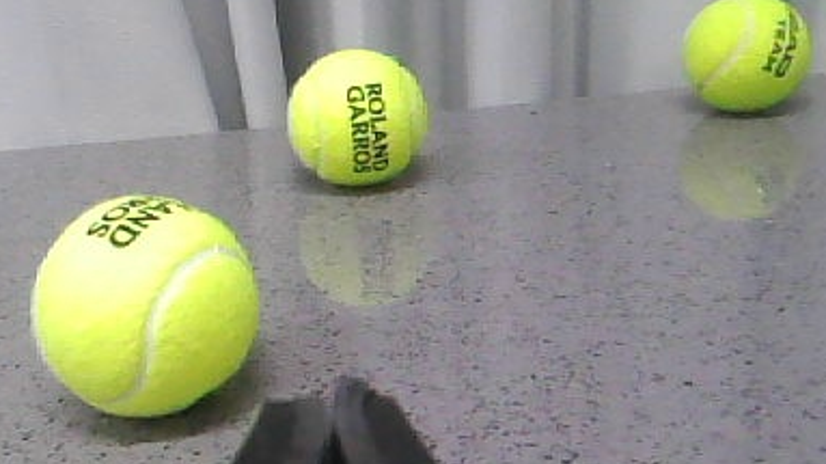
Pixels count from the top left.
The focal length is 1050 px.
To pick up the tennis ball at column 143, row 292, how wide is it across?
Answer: To grasp the tennis ball at column 143, row 292, the gripper must open about 7 cm.
